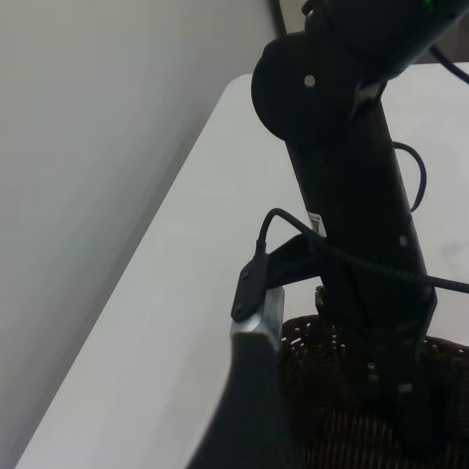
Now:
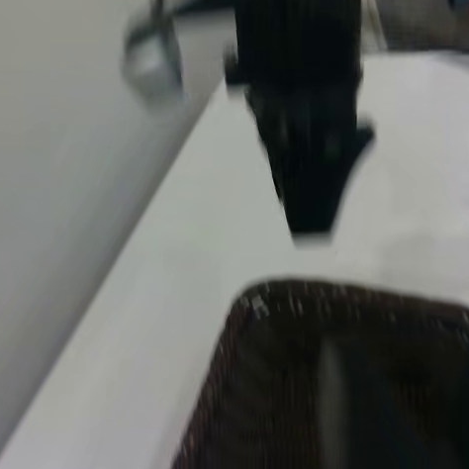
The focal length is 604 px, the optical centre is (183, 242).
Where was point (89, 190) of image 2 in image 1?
[83, 218]
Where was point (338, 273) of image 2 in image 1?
hidden
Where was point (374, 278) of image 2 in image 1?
hidden
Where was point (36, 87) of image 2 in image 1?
[25, 113]
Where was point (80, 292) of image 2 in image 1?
[75, 325]
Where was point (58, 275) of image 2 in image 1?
[52, 309]
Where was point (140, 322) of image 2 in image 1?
[138, 359]
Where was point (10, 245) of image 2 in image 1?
[0, 280]
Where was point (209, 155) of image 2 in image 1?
[208, 180]
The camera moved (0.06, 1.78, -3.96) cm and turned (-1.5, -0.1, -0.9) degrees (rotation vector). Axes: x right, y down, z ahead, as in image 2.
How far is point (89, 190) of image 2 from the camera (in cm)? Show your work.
Same point in image 1: (83, 218)
Lens distortion: small
Corrected for the turn = (83, 218) rotated by (1.5, 0.1, 0.9) degrees = (84, 201)
Shift in y = 201 - 190 = 11 px
Pixels from centre = 201 - 242 = -41 px
Depth = (focal length × move down - pixels from centre × move ahead) / shift = (604 × 1.78 - (-41) × (-3.96)) / 11 = (1075.12 - 162.36) / 11 = 912.76 / 11 = 83.0 cm
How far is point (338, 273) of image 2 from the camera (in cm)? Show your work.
Same point in image 1: hidden, so can't triangulate
Estimated depth ≈ 65.6 cm
